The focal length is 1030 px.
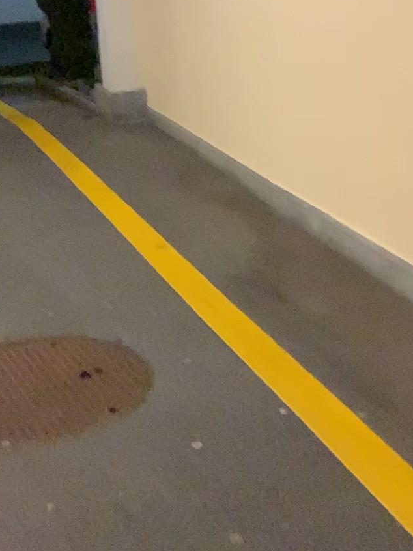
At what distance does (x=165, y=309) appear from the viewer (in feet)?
12.7

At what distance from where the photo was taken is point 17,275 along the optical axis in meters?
4.28

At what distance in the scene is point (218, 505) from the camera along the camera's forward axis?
2.64m

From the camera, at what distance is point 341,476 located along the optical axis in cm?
273

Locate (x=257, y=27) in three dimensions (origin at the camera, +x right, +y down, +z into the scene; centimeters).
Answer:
(24, -118, 481)

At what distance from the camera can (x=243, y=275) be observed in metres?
4.12

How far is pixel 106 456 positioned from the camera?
2.91m

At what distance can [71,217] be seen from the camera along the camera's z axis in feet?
16.2

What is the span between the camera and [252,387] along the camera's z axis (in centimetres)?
323

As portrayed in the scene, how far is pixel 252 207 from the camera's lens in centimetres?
496
